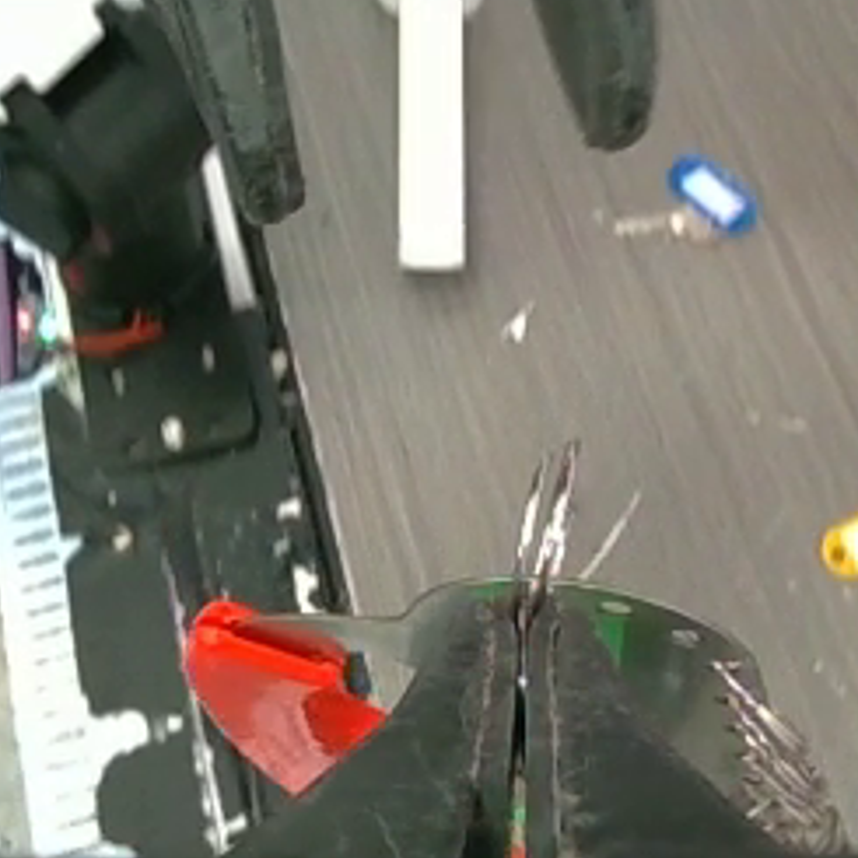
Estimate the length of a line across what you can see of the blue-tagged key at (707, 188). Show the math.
Physical size ~ 4.7 cm
Opposite edges: (678, 164), (752, 227)
Size in pixels = sqrt((752 - 678)**2 + (227 - 164)**2) = 97 px
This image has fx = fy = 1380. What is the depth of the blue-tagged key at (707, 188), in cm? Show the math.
Depth = focal length * physical size / size in pixels = 1380 * 4.7 / 97 = 66.9 cm
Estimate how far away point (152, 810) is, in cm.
52.2
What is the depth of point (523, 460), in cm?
58.6
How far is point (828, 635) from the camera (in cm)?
55.3
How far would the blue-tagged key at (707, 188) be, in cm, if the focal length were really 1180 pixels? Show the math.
Depth = focal length * physical size / size in pixels = 1180 * 4.7 / 97 = 57.2 cm
